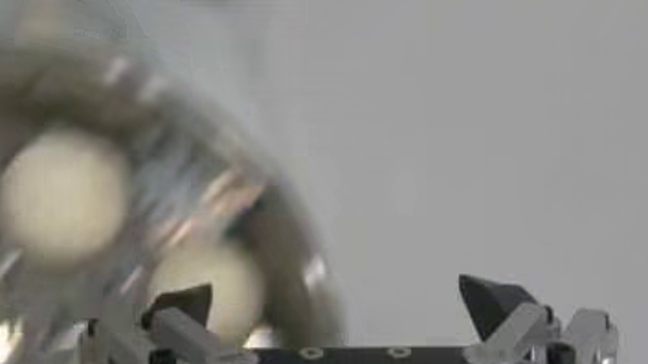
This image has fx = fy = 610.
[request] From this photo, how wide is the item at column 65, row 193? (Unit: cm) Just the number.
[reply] 7.3
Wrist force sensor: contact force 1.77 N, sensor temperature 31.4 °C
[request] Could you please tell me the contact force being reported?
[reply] 1.77 N
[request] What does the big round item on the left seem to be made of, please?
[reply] It seems to be made of shiny, reflective metal.
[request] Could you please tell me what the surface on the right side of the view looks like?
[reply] It is a plain, smooth-looking grey surface with nothing resting on it there.
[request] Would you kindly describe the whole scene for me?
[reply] A shiny, round metal container, blurred and partly cut off, is on the left with two pale, round things that appear to be inside it. The right side is mostly an empty grey surface. Two dark-tipped gripper fingers are spread apart at the bottom edge.
